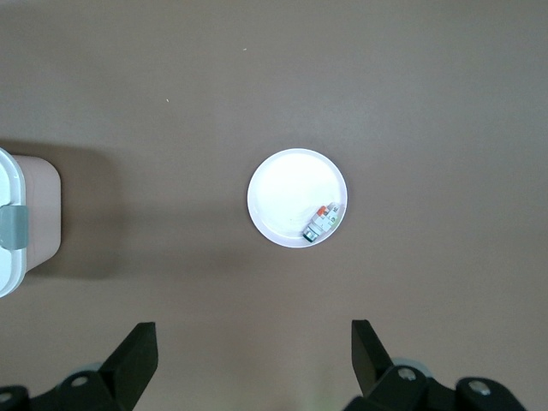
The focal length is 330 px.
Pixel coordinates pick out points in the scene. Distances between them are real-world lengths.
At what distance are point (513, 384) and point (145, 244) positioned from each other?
0.80 meters

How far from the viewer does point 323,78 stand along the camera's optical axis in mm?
601

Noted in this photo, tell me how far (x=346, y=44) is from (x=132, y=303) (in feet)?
2.10

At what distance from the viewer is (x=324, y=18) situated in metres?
0.59

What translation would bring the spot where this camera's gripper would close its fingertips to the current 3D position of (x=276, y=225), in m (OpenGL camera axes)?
(0.011, 0.024, -0.466)

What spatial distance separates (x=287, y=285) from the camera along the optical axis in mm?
651

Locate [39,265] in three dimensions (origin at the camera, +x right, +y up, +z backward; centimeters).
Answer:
(-46.2, -11.4, -64.2)

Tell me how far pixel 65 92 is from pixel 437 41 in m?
0.68

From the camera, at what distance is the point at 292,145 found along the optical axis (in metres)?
0.62

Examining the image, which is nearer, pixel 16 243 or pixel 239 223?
pixel 16 243

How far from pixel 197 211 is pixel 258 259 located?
14.7cm

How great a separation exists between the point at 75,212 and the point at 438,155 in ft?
2.29

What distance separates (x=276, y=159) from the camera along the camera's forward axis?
0.61 metres

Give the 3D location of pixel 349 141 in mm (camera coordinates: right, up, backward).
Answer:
(137, 121, -616)

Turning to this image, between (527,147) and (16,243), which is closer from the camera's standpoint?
(16,243)

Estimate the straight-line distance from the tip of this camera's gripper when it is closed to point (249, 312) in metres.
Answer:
0.52

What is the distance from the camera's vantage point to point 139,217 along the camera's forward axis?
63.1cm

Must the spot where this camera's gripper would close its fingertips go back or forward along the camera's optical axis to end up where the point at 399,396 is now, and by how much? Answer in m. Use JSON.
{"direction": "back", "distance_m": 0.070}

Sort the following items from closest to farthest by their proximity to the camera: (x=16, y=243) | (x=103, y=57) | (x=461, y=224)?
1. (x=16, y=243)
2. (x=103, y=57)
3. (x=461, y=224)

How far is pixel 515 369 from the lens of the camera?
2.229 feet

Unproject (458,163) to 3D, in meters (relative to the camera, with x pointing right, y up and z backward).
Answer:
(0.345, 0.083, -0.623)

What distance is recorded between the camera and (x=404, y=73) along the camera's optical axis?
600 millimetres

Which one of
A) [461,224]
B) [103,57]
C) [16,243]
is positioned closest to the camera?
[16,243]

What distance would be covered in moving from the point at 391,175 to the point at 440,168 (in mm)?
94

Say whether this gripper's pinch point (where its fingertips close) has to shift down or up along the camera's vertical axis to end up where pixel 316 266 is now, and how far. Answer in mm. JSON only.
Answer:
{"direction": "down", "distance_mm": 57}

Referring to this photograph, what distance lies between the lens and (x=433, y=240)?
64.2cm
